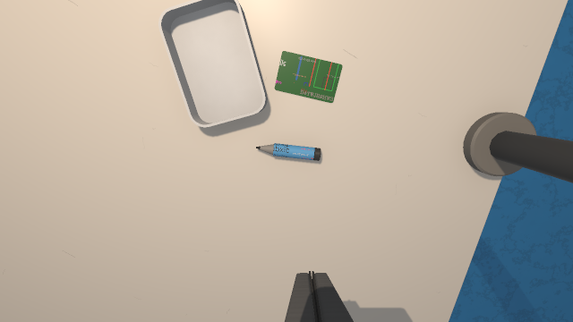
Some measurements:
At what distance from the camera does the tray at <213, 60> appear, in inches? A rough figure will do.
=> 15 in
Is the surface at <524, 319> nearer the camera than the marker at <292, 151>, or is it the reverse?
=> The marker at <292, 151>
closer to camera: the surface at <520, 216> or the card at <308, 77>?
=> The card at <308, 77>
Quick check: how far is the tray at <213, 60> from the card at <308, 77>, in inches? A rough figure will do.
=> 5 in
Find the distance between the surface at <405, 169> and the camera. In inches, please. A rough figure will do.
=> 16 in
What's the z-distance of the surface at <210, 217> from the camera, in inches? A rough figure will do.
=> 17 in
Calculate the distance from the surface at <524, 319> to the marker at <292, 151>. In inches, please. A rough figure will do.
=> 67 in
